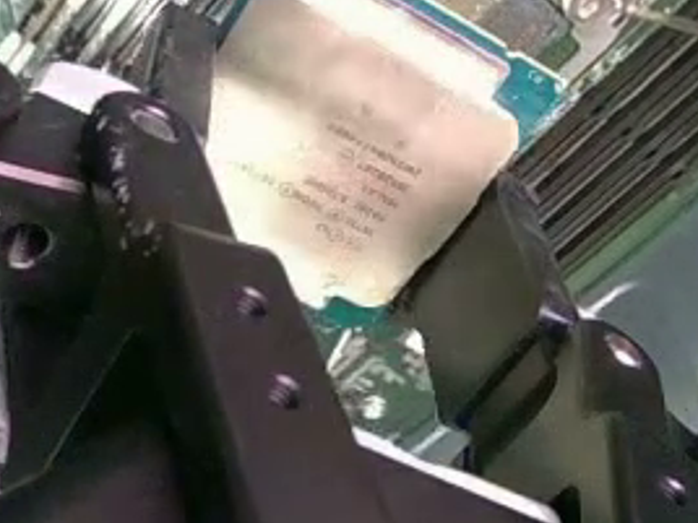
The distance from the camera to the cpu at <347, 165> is 14.4 centimetres.
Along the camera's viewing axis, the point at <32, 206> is 10.2 centimetres out.
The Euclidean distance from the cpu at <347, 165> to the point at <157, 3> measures 12.7 centimetres.
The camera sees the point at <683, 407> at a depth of 25.9 centimetres.
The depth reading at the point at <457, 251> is 15.0 centimetres.
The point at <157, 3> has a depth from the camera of 25.1 centimetres.
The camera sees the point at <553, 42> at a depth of 26.1 centimetres.
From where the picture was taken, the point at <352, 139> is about 14.2 centimetres away.
